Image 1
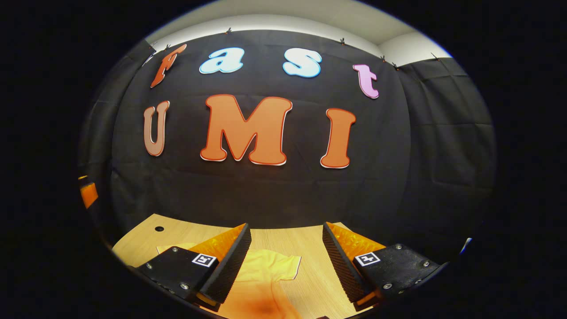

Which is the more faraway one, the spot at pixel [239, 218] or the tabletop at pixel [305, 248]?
spot at pixel [239, 218]
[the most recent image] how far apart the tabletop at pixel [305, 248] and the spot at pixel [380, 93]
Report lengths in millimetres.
974
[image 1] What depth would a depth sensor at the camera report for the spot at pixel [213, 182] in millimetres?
528
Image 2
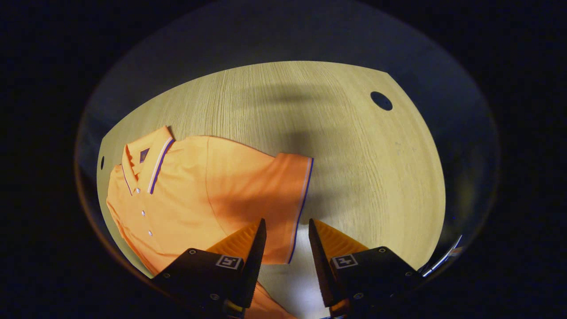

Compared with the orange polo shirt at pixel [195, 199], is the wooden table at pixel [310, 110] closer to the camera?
Nope.
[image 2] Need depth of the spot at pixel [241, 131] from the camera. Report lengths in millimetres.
176
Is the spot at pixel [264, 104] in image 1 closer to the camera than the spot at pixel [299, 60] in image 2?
Nope.
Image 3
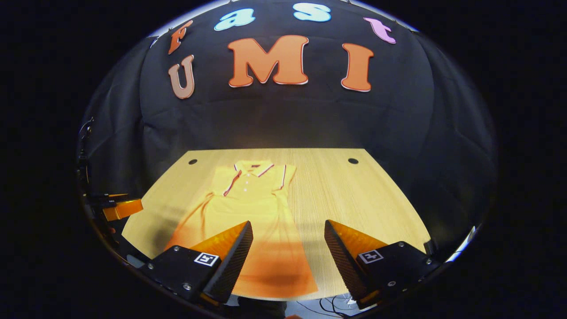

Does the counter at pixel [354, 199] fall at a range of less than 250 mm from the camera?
Nope.
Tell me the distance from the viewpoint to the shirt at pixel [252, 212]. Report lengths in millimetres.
370
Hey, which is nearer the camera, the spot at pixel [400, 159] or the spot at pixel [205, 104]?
spot at pixel [205, 104]
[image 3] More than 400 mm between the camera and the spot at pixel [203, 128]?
Yep.
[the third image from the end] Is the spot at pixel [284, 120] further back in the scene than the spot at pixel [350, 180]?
Nope.
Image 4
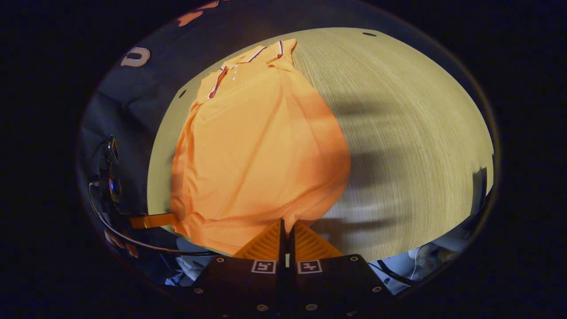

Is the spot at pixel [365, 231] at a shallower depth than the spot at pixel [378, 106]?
Yep.
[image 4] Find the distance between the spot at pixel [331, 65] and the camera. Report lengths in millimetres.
185
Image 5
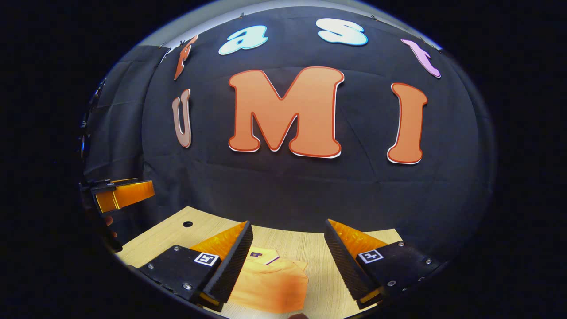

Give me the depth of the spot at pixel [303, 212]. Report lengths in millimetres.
475
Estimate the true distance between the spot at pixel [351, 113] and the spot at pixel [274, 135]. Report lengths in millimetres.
223
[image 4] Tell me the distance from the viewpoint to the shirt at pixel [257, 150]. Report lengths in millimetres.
182
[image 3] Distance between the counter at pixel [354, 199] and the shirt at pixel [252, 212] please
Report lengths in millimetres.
316
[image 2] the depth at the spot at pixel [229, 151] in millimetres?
166
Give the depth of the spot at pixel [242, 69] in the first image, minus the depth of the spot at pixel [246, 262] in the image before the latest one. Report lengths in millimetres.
383
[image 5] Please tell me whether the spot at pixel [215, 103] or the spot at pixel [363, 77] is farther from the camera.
spot at pixel [215, 103]
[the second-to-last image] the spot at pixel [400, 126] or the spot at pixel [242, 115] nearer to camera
spot at pixel [400, 126]
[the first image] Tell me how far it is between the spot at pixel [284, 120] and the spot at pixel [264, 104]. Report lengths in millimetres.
102
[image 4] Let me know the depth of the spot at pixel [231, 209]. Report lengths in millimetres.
172
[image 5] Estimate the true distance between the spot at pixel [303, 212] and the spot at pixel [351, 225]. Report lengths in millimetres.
209
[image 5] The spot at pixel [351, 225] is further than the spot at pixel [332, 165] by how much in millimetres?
73
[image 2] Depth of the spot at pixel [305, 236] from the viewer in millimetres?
143
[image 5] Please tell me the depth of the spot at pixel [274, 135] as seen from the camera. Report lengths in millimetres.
388
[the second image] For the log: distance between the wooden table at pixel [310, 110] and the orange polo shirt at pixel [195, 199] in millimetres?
203
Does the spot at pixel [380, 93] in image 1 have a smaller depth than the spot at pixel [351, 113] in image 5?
Nope.
